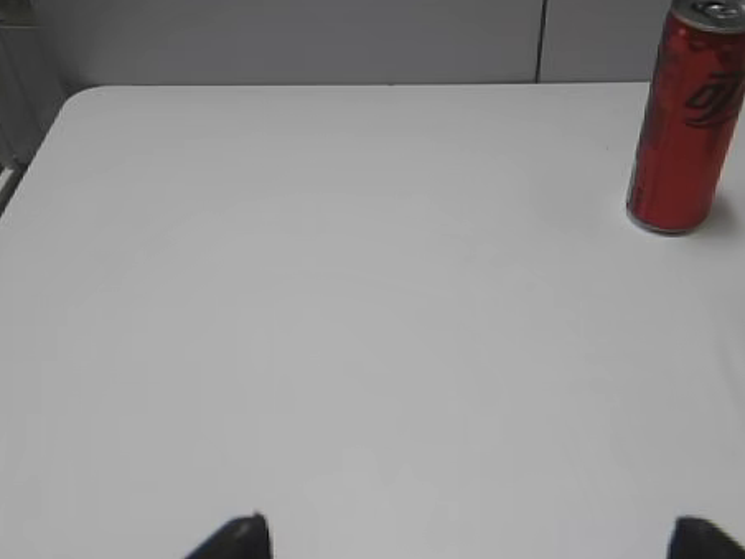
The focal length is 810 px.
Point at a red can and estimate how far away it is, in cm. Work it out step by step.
Pixel: (714, 28)
Endpoints: (648, 99), (735, 122)
Apparent size = √((735 − 648)² + (122 − 99)²) = 90 px
True size ≈ 5.4 cm
Depth = focal length × true size ÷ apparent size = 810 × 5.4 ÷ 90 = 48.6 cm
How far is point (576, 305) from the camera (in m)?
0.503
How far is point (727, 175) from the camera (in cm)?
59.4
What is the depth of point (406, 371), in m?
0.471
